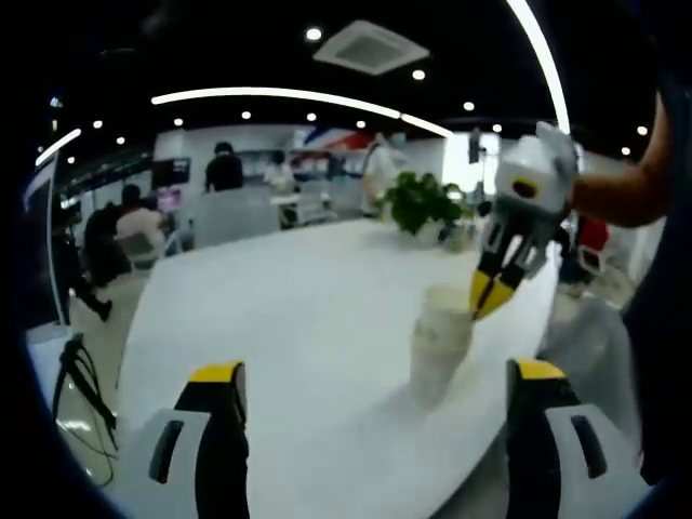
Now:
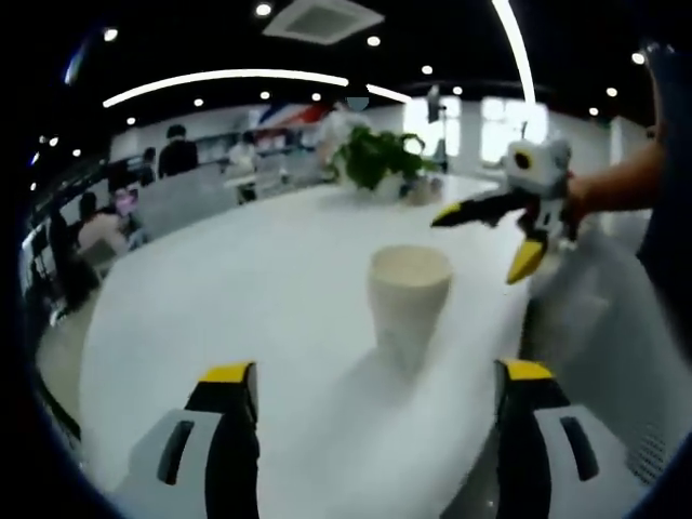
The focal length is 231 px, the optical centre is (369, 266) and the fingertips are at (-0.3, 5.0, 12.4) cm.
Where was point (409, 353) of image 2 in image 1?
[433, 381]
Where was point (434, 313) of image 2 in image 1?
[459, 353]
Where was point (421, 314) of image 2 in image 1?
[447, 348]
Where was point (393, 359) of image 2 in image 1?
[422, 392]
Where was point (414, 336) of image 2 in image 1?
[438, 366]
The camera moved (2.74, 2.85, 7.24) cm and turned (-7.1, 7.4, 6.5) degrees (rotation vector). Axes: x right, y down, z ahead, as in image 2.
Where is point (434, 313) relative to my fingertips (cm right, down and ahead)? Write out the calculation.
In image 1: (459, 353)
Lens distortion: too large to triangulate
Depth ≈ 17.9 cm
Right of the camera ≈ 5.2 cm
Down from the camera ≈ 3.8 cm
From the fingertips = (right, down, depth) − fingertips = (5.2, 3.8, 17.9) − (-0.3, 5.0, 12.4) = (5.5, -1.2, 5.5) cm
Between the fingers? no
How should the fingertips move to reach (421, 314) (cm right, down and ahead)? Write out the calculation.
In image 1: (447, 348)
Lens distortion: small
Without the rotation = (447, 348) rotated by (7.1, -7.4, -6.5) degrees = (420, 308)
Shift in y = 308 − 314 = -6 px, too small to triangulate
Depth ≈ 17.3 cm
Right of the camera = (x − centre x) × depth / focal length = (421 − 369) × 17.3 / 231 = 3.9 cm
Down from the camera = (y − centre y) × depth / focal length = (314 − 266) × 17.3 / 231 = 3.6 cm
From the fingertips = (right, down, depth) − fingertips = (3.9, 3.6, 17.3) − (-0.3, 5.0, 12.4) = (4.2, -1.4, 4.9) cm
Between the fingers? no
